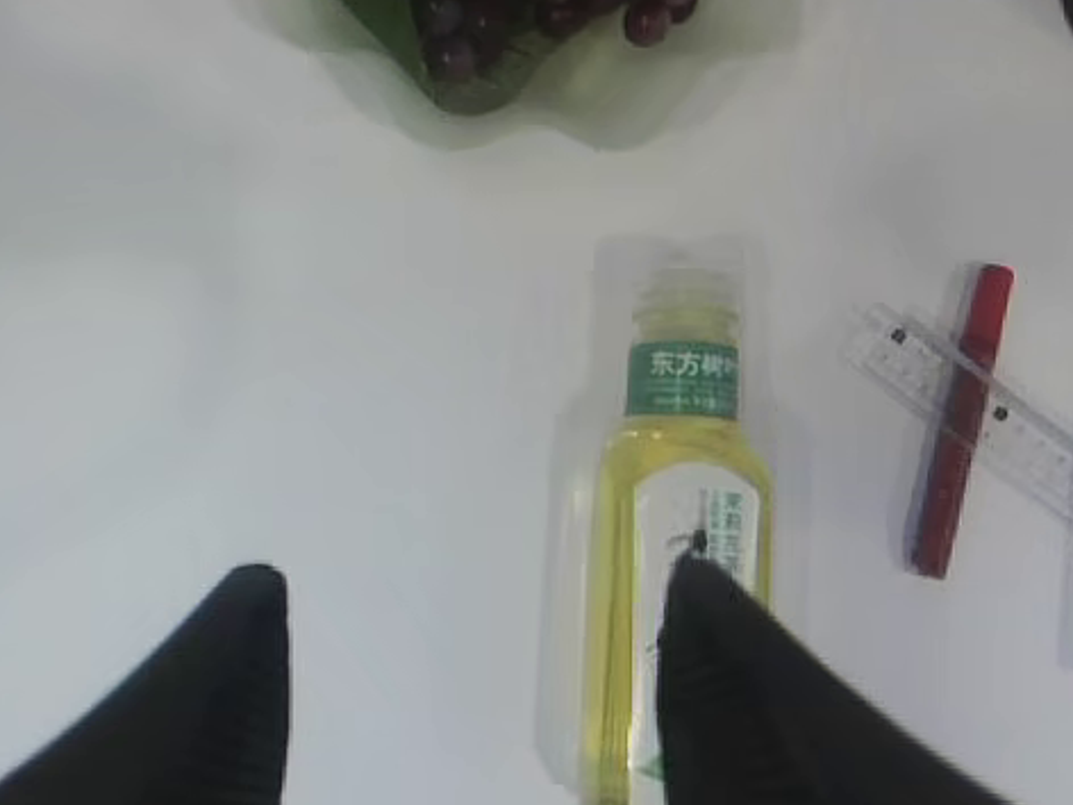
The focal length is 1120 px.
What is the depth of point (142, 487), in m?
0.431
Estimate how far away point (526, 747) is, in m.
0.425
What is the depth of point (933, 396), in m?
0.453
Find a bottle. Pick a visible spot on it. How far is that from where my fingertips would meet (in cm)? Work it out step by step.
Where the fingertips would meet: pixel (477, 640), depth ≈ 12.0 cm
Bottle: pixel (685, 485), depth ≈ 38.4 cm
Forward = object depth - fingertip depth = 38.4 - 12.0 = 26.4 cm
Right of the fingertips ≈ 7.6 cm
Down from the fingertips ≈ 1.6 cm
Total distance = √(forward² + right² + down²) = √(26.4² + 7.6² + 1.6²) = 27.5 cm
